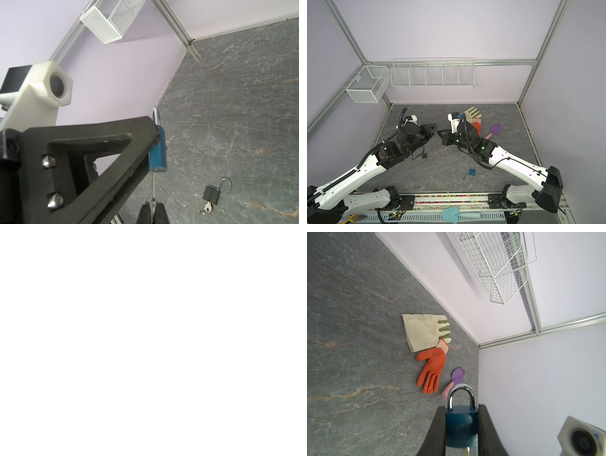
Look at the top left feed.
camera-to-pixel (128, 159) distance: 3.7 inches
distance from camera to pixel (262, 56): 18.4 inches
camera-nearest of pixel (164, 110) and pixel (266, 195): pixel (266, 195)
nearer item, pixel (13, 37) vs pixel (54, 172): pixel (54, 172)
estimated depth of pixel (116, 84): 25.6 inches
